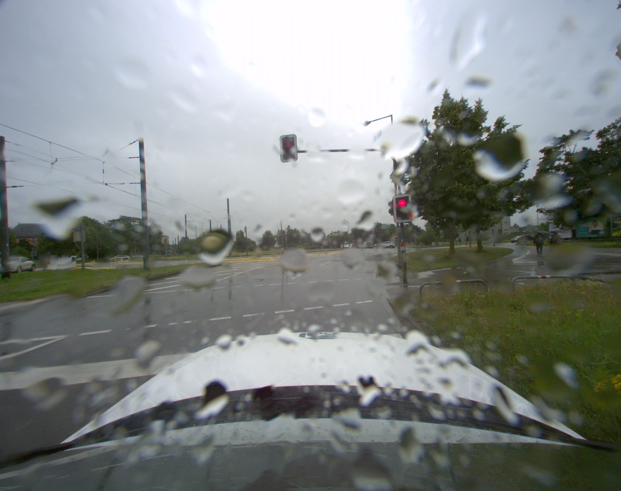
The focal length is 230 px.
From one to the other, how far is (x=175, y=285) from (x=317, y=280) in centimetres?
558

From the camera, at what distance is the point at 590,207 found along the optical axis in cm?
3128

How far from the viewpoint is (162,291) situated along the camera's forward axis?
7.97m

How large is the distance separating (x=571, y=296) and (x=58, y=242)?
77325 mm

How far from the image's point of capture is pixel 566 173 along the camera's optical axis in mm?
34289

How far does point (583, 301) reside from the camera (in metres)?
4.18

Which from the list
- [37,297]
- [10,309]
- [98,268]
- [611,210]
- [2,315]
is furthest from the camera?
[611,210]

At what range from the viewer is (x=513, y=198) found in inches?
877

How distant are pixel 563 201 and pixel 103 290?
53447mm

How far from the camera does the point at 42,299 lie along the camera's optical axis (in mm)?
7325

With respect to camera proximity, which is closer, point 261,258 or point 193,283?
point 193,283

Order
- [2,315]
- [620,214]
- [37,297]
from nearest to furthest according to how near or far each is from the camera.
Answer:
[2,315] < [37,297] < [620,214]

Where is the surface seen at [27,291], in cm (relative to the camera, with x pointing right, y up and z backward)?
(-1114, -181, -902)

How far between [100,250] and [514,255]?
295 ft

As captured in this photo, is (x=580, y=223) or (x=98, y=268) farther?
(x=580, y=223)

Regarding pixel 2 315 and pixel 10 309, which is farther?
pixel 10 309

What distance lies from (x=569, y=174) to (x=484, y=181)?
3308 centimetres

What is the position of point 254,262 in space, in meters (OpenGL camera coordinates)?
(-5.47, -1.60, -21.03)

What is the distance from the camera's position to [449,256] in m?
17.5

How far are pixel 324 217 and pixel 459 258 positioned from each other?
31.0m

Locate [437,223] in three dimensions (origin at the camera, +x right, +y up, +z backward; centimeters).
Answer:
(1301, 215, -2466)

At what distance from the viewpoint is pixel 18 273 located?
17.7 metres

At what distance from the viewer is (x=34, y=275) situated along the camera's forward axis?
645 inches
